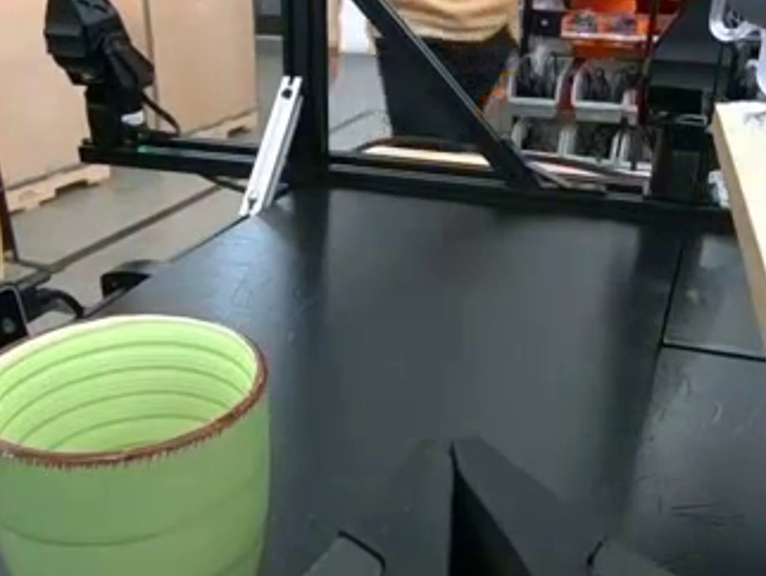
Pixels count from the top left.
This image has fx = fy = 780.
Q1. What's the sideways correction so the jaws line up with the green mug at (x=115, y=570)? Round it. Don't use digits.
A1. Left by nine centimetres

Q2. 4 centimetres forward along the gripper axis — would that still leave it short of the green mug at (x=115, y=570)? True or false?
A2. True

